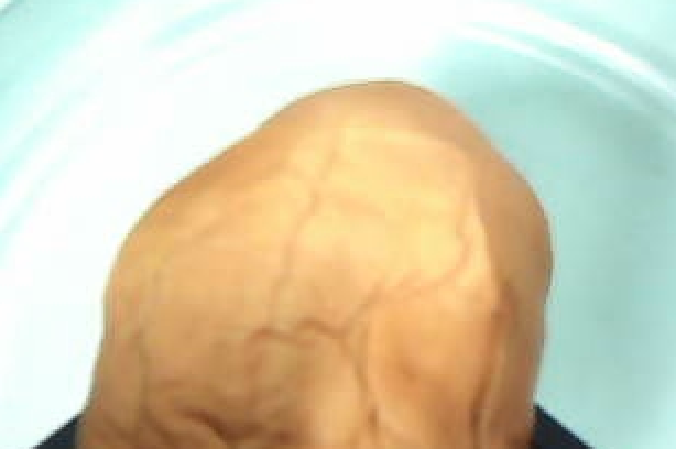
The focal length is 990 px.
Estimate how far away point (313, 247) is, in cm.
9.2
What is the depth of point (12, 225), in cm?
18.7
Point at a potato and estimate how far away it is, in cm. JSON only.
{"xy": [307, 428], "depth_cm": 8.6}
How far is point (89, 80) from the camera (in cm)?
18.4
